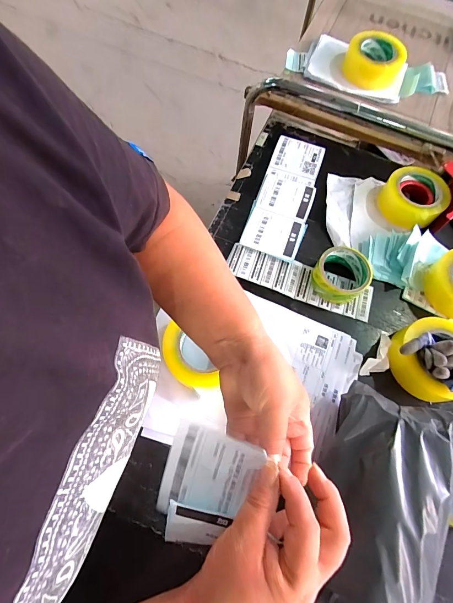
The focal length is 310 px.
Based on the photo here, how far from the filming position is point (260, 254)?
562mm

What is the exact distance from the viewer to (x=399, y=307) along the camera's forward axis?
56.5 centimetres

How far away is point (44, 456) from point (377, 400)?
37.5cm

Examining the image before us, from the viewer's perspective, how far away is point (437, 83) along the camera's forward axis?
2.390 feet

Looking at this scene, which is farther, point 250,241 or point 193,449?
point 250,241

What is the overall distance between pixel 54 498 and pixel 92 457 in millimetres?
30

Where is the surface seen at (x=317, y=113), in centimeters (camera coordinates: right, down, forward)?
(20.5, -42.3, 70.6)

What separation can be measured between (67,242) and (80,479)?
157mm

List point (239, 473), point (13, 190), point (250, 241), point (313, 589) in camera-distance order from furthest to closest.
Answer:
point (250, 241), point (239, 473), point (313, 589), point (13, 190)

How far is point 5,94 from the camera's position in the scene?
5.45 inches

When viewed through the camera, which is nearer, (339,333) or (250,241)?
(339,333)

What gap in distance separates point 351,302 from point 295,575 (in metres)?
0.421

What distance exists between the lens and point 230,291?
30.9 cm

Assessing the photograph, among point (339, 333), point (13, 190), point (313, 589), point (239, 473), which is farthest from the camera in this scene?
point (339, 333)

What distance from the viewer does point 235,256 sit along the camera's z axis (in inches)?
22.16

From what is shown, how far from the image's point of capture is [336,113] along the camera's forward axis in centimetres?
68.1

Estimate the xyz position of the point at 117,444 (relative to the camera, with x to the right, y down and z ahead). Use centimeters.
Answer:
(-8.2, 10.8, 23.6)

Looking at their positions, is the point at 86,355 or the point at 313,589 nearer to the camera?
the point at 86,355

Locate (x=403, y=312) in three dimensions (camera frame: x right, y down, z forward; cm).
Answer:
(31.6, 2.0, 56.3)

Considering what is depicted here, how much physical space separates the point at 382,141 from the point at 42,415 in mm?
804

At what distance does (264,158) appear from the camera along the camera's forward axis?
665 millimetres

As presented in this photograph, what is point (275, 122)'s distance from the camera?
71.2 centimetres

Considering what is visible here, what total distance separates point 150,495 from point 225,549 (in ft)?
0.778
